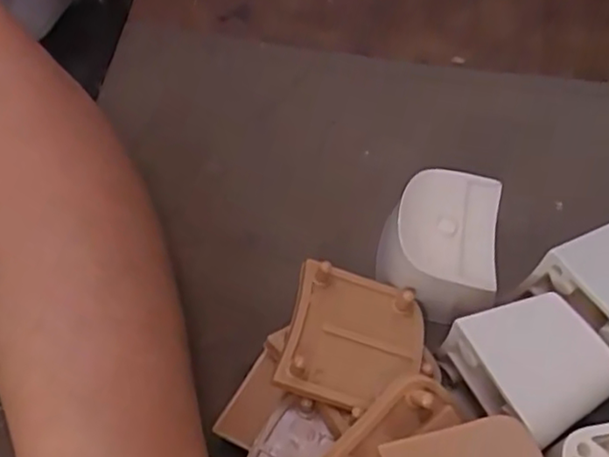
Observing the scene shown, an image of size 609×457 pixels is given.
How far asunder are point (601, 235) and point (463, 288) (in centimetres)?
5.1

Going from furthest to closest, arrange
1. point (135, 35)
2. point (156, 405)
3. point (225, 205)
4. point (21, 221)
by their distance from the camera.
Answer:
1. point (135, 35)
2. point (225, 205)
3. point (21, 221)
4. point (156, 405)

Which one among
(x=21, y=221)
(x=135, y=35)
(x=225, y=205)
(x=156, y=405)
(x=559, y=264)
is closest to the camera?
(x=156, y=405)

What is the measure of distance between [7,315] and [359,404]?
11.8 cm

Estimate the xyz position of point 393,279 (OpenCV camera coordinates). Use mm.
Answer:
(35, 20, 262)

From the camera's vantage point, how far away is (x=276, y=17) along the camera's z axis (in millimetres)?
368

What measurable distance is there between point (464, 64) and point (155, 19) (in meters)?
0.166

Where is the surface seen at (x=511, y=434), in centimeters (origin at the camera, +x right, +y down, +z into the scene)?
(6.4, 6.4, 21.1)

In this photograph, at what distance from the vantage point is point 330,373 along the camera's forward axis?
240 millimetres

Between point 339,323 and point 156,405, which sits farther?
point 339,323

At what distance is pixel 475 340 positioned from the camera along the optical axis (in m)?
0.225

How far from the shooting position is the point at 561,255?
0.237 meters

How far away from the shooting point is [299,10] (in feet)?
1.152

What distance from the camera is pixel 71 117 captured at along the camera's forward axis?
0.247 meters

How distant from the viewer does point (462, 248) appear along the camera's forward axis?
254mm

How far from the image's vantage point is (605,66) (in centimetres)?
34.2

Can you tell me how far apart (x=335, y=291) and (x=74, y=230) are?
10.1 cm

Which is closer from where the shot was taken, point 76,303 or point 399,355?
point 76,303

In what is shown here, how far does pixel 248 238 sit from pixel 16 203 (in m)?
0.123

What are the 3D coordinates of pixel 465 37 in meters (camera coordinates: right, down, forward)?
(0.087, -0.104, 0.366)

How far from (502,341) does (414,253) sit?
0.045m

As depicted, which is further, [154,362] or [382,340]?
[382,340]

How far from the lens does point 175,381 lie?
0.641ft
